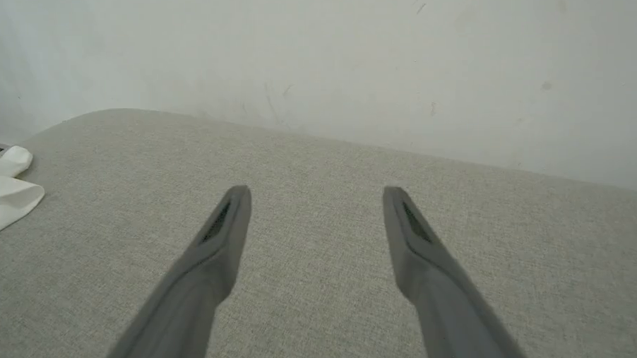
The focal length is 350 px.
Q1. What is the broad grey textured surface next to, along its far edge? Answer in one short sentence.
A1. It is next to a pale wall with a few marks on it.

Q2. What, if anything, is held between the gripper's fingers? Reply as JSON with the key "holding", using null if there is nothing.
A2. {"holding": null}

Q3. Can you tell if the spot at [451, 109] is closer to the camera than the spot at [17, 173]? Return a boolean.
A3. false

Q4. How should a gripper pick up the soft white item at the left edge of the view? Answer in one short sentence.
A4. Pinch a raised fold gently and lift it slowly.

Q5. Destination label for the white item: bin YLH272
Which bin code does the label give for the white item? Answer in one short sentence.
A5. The label gives bin YLH272.

